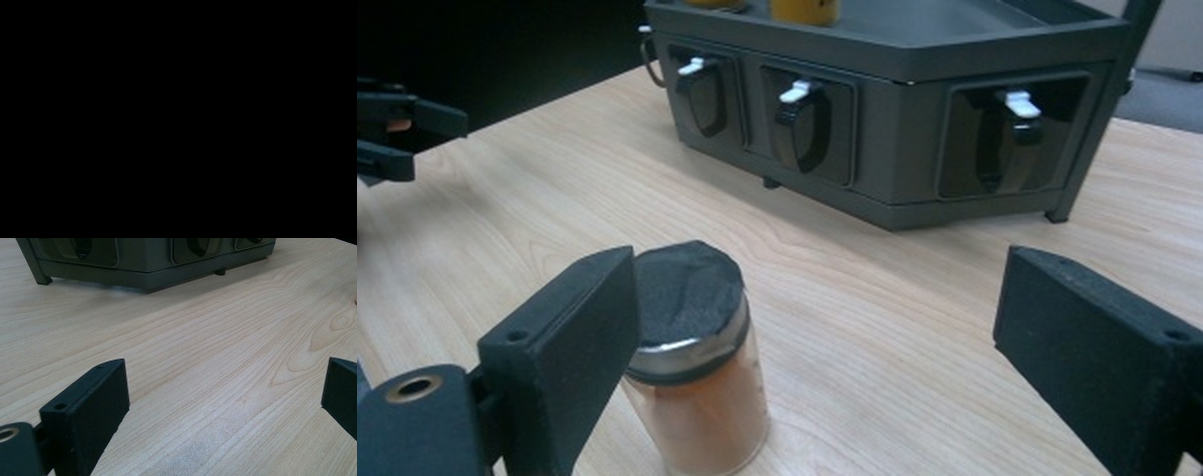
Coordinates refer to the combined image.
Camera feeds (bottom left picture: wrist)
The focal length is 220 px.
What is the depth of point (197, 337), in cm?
22.3
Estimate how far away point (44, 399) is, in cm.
15.6
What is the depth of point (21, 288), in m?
0.256
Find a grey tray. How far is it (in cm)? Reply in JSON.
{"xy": [151, 255], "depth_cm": 23.5}
